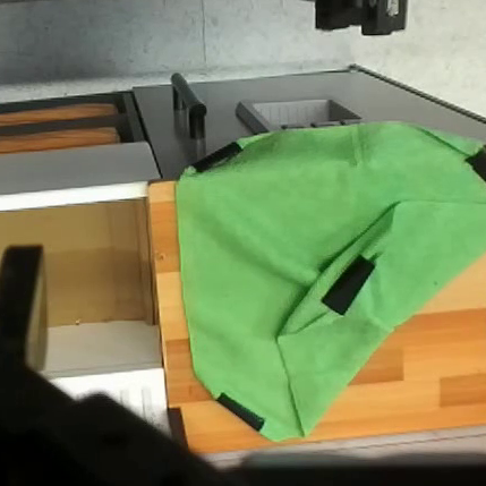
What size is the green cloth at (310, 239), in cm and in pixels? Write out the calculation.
Real size ≈ 27.1 cm
Edges: (192, 355), (424, 129)
Size in pixels = √((424 − 192)² + (355 − 129)²) = 324 px
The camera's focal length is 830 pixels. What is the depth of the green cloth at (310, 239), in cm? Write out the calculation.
Distance from the camera = focal length × real size / size in pixels = 830 × 27.1 / 324 = 69.4 cm
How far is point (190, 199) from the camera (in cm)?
68.0
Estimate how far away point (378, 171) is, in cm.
66.8
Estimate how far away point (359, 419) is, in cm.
74.9
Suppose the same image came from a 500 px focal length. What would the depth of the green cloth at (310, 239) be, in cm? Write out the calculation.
Distance from the camera = focal length × real size / size in pixels = 500 × 27.1 / 324 = 41.8 cm
